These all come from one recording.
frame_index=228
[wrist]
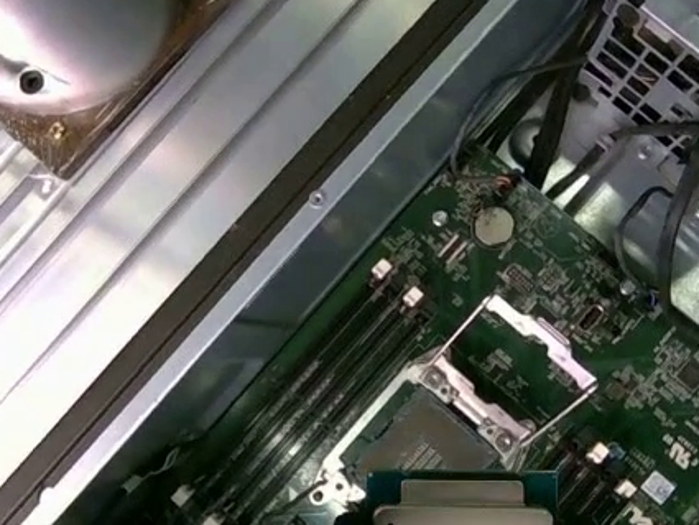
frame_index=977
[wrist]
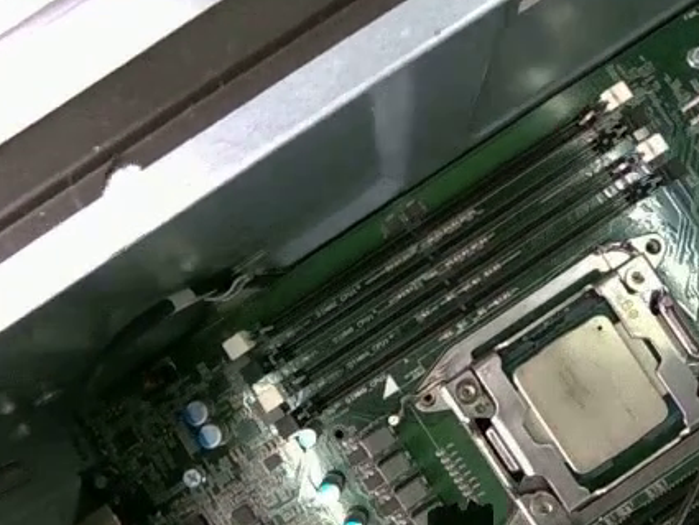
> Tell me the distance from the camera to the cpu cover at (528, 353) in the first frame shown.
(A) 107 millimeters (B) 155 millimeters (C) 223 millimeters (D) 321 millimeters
D
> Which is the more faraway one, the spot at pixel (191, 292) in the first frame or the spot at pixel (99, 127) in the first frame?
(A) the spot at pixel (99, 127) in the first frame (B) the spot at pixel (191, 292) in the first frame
A
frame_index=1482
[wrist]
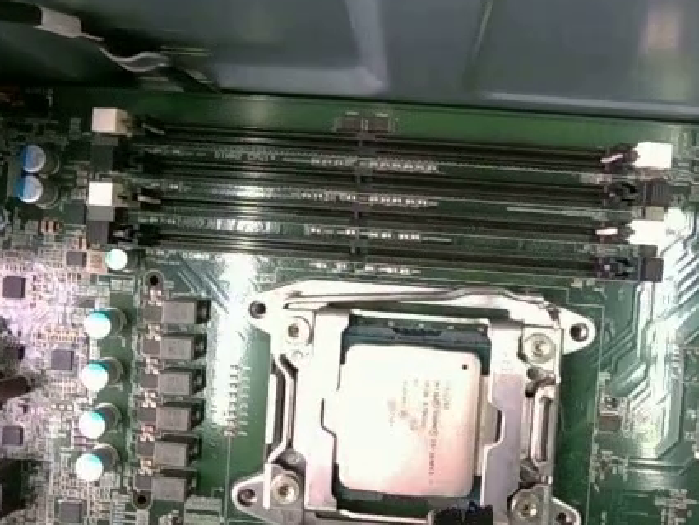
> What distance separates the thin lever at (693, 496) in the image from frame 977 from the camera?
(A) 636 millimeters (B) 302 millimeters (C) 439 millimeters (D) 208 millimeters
D
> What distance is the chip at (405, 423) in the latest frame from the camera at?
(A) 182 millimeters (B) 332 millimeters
A
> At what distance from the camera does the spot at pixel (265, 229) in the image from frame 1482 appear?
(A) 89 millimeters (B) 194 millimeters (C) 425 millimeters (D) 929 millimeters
B
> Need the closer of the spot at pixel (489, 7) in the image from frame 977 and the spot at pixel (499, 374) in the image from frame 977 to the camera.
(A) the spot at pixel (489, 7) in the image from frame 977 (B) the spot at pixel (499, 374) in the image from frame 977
A
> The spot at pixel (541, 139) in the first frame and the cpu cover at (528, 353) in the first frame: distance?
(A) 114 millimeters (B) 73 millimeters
A
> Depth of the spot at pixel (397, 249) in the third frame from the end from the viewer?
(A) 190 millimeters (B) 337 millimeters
B
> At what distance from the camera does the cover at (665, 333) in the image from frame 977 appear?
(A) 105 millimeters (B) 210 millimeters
B
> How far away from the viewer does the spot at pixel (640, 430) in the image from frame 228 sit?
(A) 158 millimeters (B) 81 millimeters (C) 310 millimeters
C
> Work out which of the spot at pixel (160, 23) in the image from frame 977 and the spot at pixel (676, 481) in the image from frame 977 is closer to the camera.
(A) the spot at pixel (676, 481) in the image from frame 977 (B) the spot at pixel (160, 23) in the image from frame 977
A
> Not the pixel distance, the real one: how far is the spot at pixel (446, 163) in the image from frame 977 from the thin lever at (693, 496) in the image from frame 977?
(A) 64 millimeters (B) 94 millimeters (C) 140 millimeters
C
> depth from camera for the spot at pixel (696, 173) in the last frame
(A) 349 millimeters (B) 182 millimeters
B
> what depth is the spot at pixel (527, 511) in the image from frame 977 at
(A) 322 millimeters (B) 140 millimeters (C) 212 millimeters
C
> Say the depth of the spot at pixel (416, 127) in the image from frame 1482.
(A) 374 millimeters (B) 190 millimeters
B
